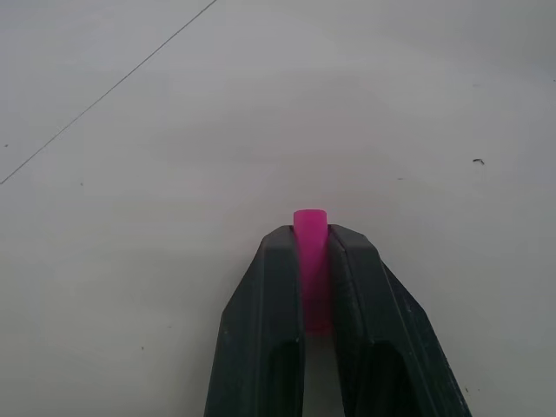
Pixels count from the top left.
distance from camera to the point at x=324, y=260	8.7 cm
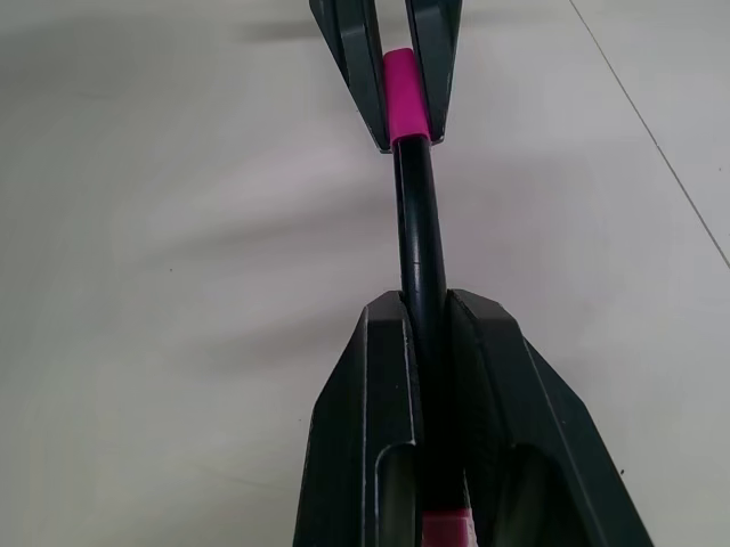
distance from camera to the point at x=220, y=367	17.0 cm
